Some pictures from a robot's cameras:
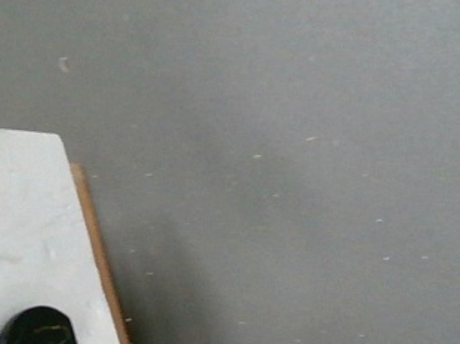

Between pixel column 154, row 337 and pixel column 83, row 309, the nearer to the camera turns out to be pixel column 83, row 309.
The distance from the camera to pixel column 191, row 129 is 316 millimetres.
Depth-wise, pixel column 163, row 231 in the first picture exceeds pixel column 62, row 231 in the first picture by 125 millimetres.
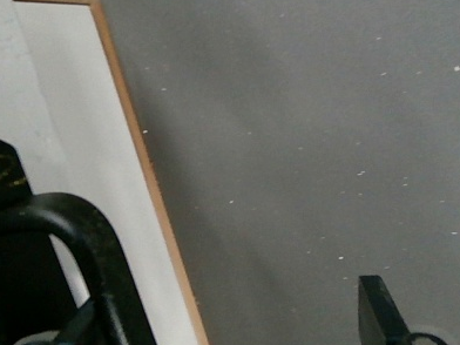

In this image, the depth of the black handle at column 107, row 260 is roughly 131 millimetres.
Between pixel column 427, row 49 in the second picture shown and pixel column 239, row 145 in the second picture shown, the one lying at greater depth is pixel column 239, row 145 in the second picture shown.
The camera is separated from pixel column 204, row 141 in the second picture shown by 286 millimetres.
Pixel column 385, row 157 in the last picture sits 257 millimetres from the camera.
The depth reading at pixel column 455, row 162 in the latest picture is 246 millimetres.
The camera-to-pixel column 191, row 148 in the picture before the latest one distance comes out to 316 millimetres.
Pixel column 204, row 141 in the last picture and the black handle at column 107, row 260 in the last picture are 162 millimetres apart.
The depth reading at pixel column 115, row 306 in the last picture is 131 millimetres.
